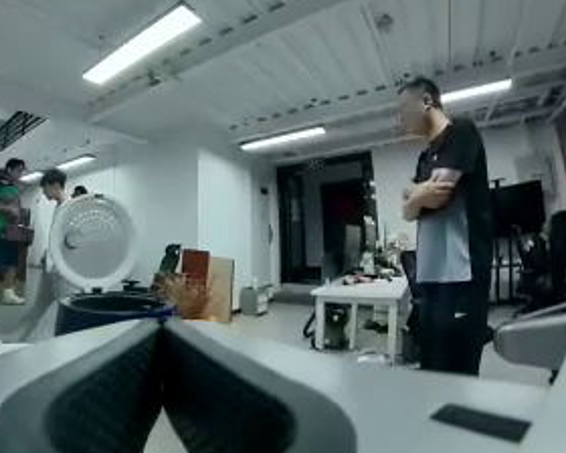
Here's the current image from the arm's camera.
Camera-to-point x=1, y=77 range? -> 2.05 meters.
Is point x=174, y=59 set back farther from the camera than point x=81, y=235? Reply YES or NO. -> YES.
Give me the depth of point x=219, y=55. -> 2.33 meters.
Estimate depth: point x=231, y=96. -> 3.50 meters.
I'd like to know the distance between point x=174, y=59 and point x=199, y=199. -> 1.90 meters.
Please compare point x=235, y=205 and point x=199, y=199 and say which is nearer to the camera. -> Point x=199, y=199.
